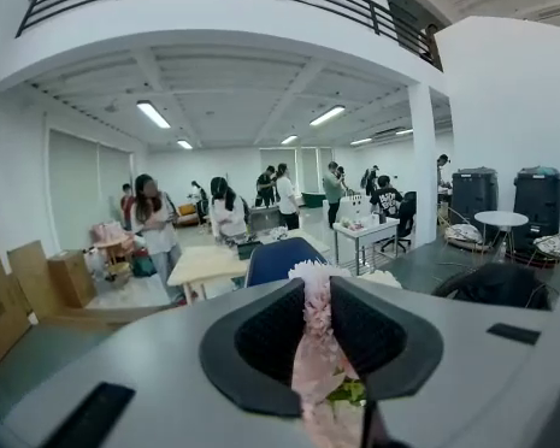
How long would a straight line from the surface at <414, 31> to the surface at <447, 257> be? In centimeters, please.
373 cm.
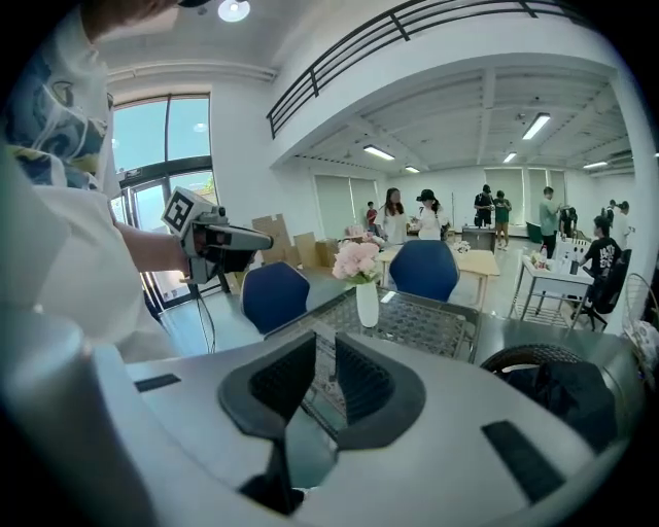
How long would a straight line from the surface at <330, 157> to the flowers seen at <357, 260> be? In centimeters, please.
446 cm.
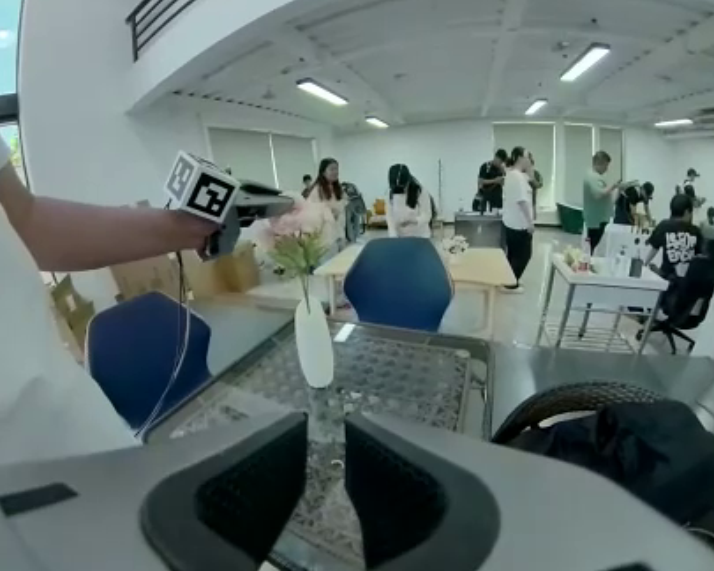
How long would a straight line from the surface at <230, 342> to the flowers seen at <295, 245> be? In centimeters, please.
213 cm.
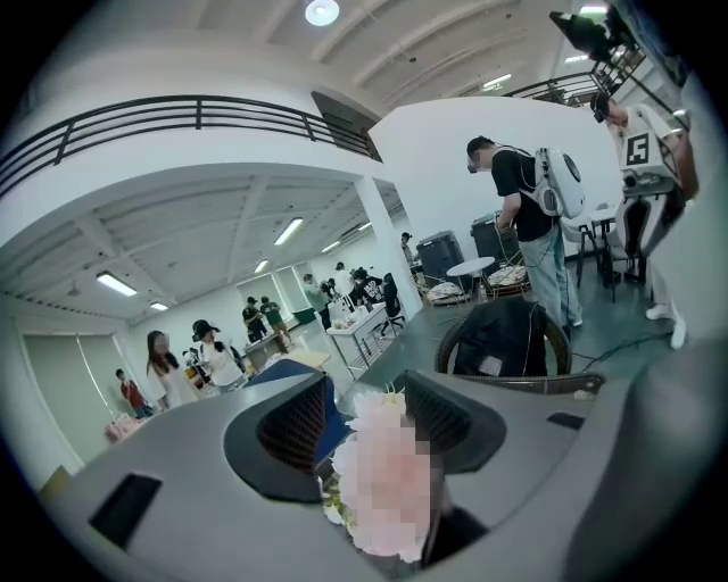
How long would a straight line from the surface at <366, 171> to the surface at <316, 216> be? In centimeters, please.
187 cm.
